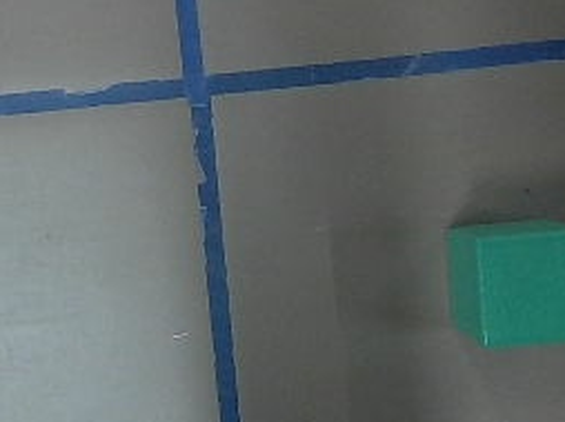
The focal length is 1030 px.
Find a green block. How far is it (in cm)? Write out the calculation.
Position in the image: (521, 289)
Opposite edges: (515, 224), (525, 346)
Size in pixels = sqrt((525 - 515)^2 + (346 - 224)^2) = 122 px
Actual size ≈ 5.3 cm
Distance = focal length * actual size / size in pixels = 1030 * 5.3 / 122 = 44.7 cm
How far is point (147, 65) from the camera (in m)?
0.488
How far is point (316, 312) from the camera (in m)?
0.496
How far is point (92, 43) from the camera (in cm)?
48.7
